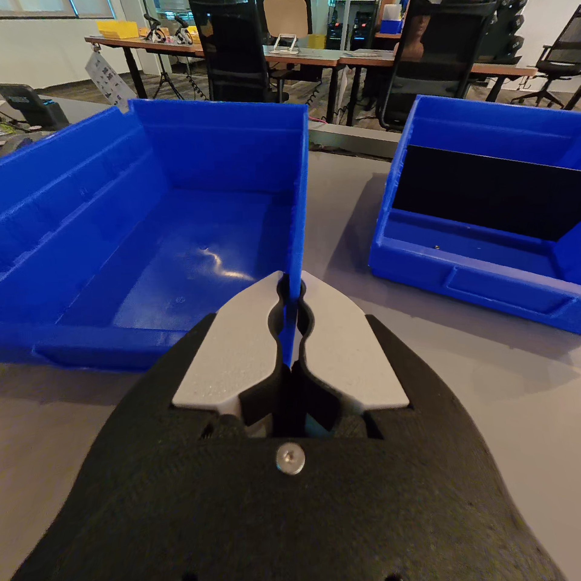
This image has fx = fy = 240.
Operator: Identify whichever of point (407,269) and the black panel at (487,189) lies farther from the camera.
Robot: It would be the black panel at (487,189).
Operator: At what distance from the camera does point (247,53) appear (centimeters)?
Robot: 159.7 centimeters from the camera.
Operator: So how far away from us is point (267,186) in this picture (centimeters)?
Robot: Roughly 34.6 centimeters.
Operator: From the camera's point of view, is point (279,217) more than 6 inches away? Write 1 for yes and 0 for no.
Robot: 1
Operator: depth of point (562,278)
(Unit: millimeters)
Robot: 248 millimeters or so.
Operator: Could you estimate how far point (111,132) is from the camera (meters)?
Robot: Around 0.255 meters.
